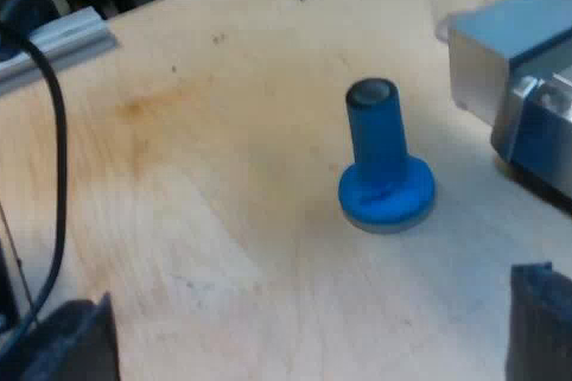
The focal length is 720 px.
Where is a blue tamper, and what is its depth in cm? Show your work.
Pixel: (387, 191)
Opposite edges: (386, 80), (386, 232)
Size in pixels = 232 - 80 = 152 px
Real size: about 7.6 cm
Depth = focal length * real size / size in pixels = 720 * 7.6 / 152 = 36.0 cm
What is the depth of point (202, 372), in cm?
32.3
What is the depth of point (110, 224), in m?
0.41
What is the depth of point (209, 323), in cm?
34.3
